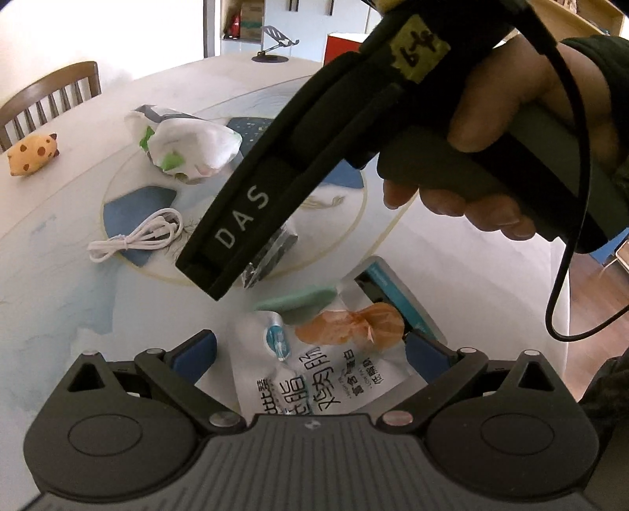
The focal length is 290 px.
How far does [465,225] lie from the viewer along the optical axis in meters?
0.247

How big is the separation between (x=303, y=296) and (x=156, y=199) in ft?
0.518

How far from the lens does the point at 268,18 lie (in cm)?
190.1

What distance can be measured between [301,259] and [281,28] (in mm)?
2652

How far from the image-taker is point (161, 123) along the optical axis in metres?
0.183

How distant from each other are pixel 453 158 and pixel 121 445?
12.1cm

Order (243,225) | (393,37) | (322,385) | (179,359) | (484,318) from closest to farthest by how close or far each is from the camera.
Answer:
(393,37)
(243,225)
(179,359)
(322,385)
(484,318)

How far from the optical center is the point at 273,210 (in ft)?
0.237

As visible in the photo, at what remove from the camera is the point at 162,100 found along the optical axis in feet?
1.194

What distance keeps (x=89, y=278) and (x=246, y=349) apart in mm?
133

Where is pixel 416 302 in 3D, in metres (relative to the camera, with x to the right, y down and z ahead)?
(0.060, 0.023, 0.160)

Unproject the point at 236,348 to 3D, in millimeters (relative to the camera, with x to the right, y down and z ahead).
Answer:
(-40, 45, 146)

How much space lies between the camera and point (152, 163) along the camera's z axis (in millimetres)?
256

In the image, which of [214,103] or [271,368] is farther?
[214,103]

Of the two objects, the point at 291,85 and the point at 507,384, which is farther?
the point at 291,85

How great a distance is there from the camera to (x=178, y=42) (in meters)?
0.943

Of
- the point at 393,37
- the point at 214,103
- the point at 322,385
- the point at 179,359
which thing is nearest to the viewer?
the point at 393,37

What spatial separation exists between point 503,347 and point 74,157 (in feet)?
1.567

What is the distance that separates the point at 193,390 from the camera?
7.0 centimetres

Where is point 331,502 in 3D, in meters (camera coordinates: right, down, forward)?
(0.003, 0.039, 0.036)

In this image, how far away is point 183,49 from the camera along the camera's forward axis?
3.250 ft

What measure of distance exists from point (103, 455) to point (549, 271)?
34.1cm

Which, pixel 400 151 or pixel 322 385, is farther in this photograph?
pixel 322 385
